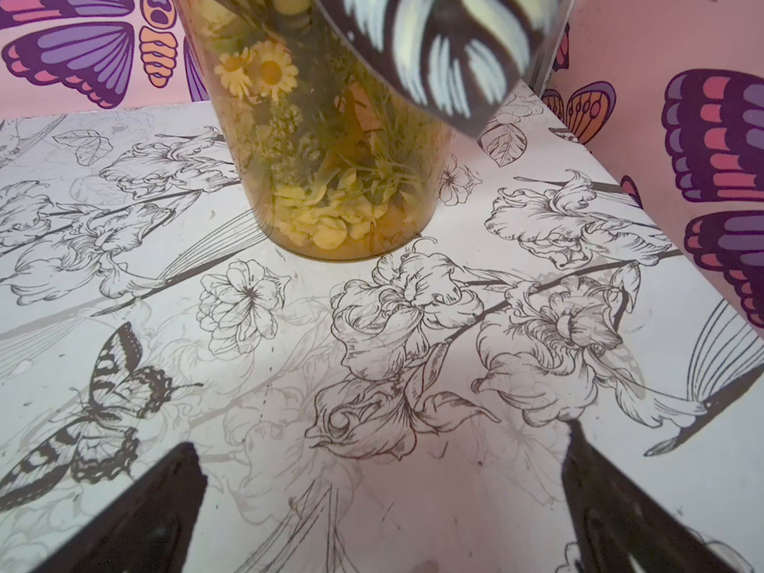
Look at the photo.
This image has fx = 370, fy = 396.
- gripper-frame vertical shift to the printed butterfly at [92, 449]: 68 millimeters down
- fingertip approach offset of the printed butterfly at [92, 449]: 53 millimeters
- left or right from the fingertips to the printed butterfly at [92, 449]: left
